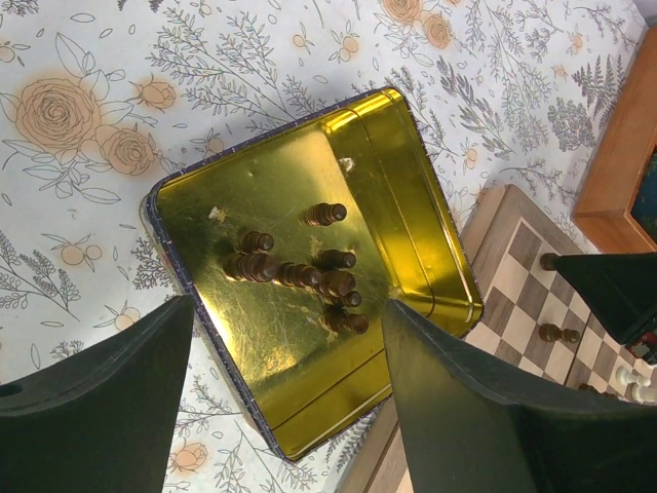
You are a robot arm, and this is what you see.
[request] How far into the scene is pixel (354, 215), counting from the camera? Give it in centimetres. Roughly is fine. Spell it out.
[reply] thirty-two centimetres
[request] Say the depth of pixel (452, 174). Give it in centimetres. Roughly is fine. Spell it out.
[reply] thirty-seven centimetres
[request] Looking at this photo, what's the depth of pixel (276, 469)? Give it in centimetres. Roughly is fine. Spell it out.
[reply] twenty-nine centimetres
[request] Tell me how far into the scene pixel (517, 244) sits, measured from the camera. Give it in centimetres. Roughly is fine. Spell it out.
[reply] thirty-seven centimetres
